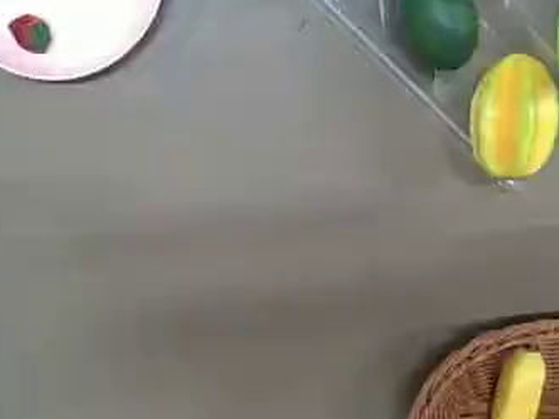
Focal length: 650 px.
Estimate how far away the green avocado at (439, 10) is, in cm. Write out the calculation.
True size ≈ 5.8 cm
Edge pixels: (399, 14), (475, 8)
Size in pixels = √((475 − 399)² + (14 − 8)²) = 76 px
Depth = focal length × true size / size in pixels = 650 × 5.8 / 76 = 49.6 cm
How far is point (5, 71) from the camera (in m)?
0.58
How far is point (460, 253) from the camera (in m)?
0.64
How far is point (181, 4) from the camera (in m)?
0.58
